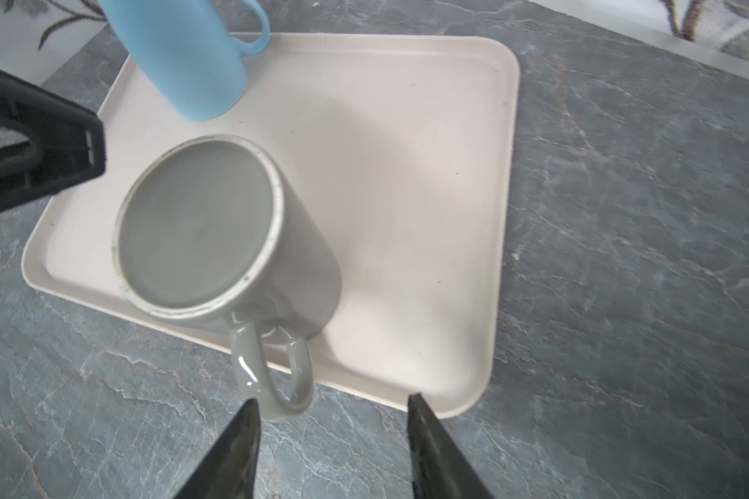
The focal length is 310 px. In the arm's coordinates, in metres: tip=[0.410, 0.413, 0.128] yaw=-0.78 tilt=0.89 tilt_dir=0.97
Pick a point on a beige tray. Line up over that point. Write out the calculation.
Beige tray: at (380, 118)
Where the gripper would land: (362, 399)
Offset right in the image ≈ 0.024 m
Offset up in the image ≈ 0.198 m
Image right, in the arm's axes = (cos(yaw), sin(yaw)) = (cos(-0.78), sin(-0.78)) = (0.711, -0.703)
Image up, in the arm's axes = (-sin(yaw), cos(yaw)) = (0.703, 0.711)
Move = offset right × image right + offset up × image up = 0.024 × (0.711, -0.703) + 0.198 × (0.703, 0.711) = (0.156, 0.124) m
Target = tip + move = (0.410, 0.413) + (0.156, 0.124) = (0.566, 0.537) m
Distance to move = √(0.156² + 0.124²) = 0.199 m
Lined up before moving (within 0.02 m)? 0.199 ≥ 0.02, so no
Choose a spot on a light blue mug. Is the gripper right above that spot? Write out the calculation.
Light blue mug: at (164, 19)
Where the gripper would land: (362, 399)
Offset right in the image ≈ -0.125 m
Offset up in the image ≈ 0.235 m
Image right, in the arm's axes = (cos(yaw), sin(yaw)) = (cos(-0.78), sin(-0.78)) = (0.711, -0.703)
Image up, in the arm's axes = (-sin(yaw), cos(yaw)) = (0.703, 0.711)
Move = offset right × image right + offset up × image up = -0.125 × (0.711, -0.703) + 0.235 × (0.703, 0.711) = (0.076, 0.255) m
Target = tip + move = (0.410, 0.413) + (0.076, 0.255) = (0.486, 0.668) m
Distance to move = √(0.076² + 0.255²) = 0.266 m
Lined up (within 0.02 m)? 0.266 ≥ 0.02, so no
